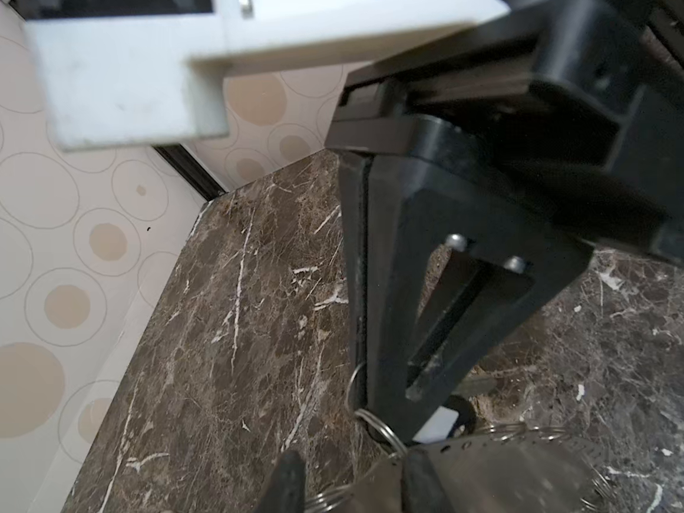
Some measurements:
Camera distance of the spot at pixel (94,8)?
about 7 cm
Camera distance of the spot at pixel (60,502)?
about 51 cm
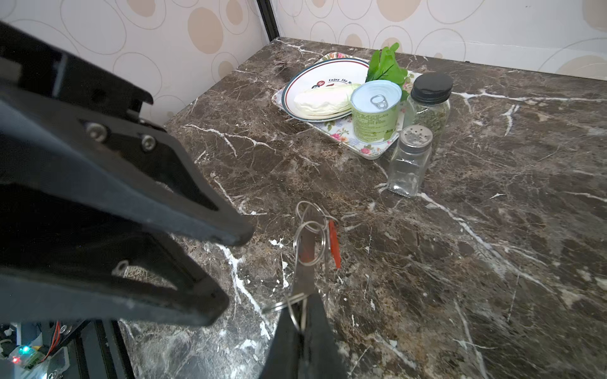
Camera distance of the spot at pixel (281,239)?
about 31 cm
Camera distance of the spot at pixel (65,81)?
about 9 cm
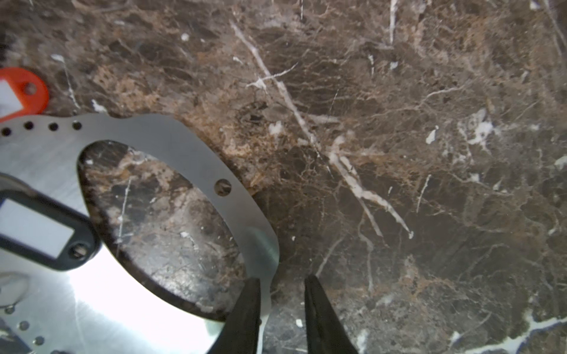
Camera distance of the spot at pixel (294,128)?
about 12 cm
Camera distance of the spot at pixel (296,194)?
about 12 cm
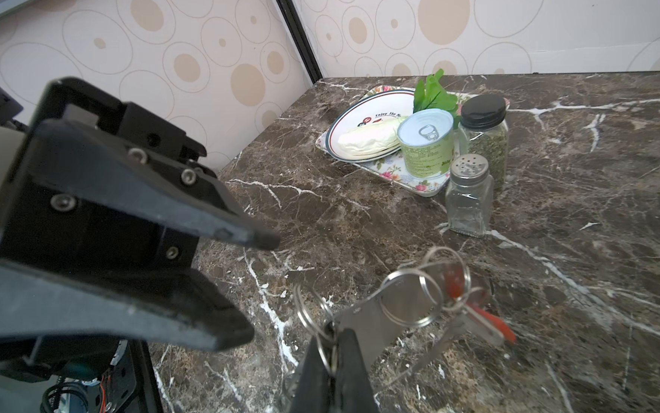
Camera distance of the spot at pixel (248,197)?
about 54 cm
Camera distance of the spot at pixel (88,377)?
about 37 cm
